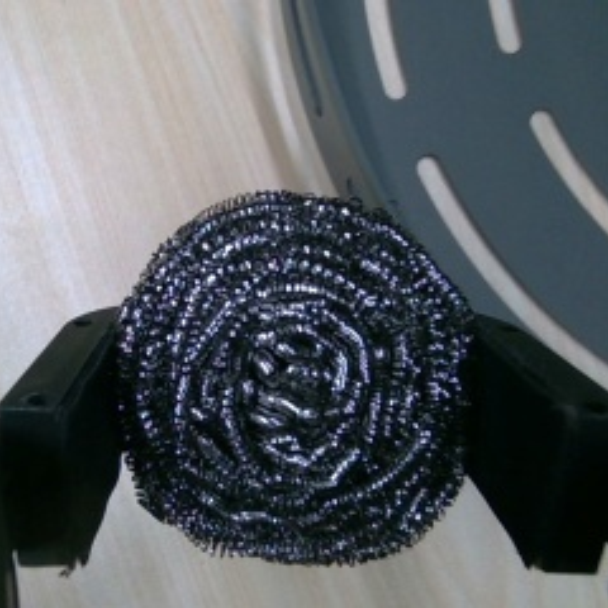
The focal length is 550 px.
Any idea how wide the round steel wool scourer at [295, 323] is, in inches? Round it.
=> about 2 in
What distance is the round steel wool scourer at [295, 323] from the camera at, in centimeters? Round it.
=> about 8 cm
